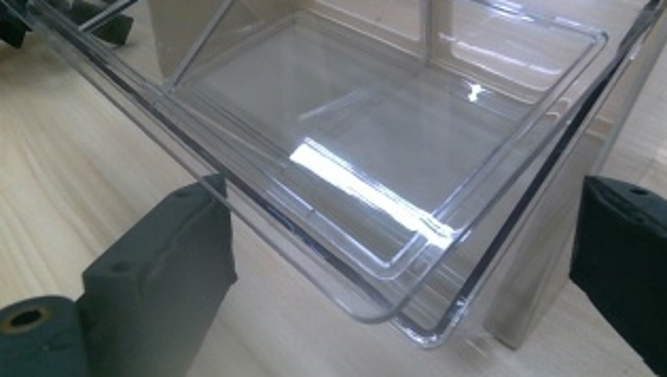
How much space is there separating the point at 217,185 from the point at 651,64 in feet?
0.33

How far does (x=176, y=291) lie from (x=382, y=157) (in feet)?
0.58

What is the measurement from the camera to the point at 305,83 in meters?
0.29

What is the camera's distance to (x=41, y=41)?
38.9 cm

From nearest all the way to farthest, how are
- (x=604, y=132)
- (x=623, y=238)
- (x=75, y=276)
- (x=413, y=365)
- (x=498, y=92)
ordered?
(x=623, y=238), (x=604, y=132), (x=413, y=365), (x=75, y=276), (x=498, y=92)

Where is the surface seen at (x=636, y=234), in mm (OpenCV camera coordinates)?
(52, 8, 76)

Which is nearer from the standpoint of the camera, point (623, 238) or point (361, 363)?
point (623, 238)

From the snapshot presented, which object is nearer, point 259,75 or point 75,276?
point 75,276

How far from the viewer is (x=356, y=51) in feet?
1.00

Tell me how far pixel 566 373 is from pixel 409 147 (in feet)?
0.42

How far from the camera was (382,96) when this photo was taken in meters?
0.27

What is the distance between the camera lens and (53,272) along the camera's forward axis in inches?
9.05

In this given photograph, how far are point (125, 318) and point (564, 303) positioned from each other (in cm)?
16.6

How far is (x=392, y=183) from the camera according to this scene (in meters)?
0.23

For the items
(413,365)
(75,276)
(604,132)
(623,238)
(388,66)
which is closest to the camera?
(623,238)

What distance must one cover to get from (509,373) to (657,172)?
5.00 inches

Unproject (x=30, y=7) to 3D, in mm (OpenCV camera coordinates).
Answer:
(-189, -114, 295)

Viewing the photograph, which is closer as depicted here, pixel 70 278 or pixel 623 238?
pixel 623 238

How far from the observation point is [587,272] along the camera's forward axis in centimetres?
9.0

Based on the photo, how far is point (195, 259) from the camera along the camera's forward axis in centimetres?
8.0

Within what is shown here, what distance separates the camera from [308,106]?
0.28 m

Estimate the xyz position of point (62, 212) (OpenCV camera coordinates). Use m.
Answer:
(-0.144, 0.013, 0.255)
